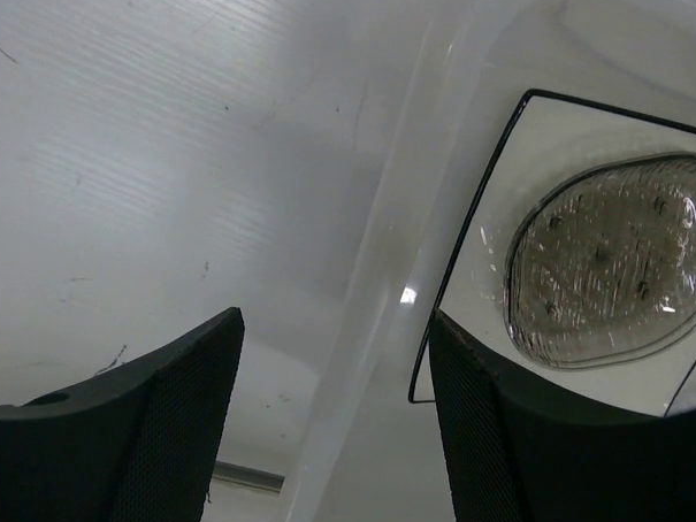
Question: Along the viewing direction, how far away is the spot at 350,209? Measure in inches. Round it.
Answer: 11 in.

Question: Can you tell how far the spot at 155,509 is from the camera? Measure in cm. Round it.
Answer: 9 cm.

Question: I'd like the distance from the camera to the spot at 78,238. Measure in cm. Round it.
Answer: 27 cm.

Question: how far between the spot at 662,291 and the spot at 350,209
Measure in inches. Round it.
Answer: 9 in.

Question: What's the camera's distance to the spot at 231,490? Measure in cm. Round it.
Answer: 37 cm.

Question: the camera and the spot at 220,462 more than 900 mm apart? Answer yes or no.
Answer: No.

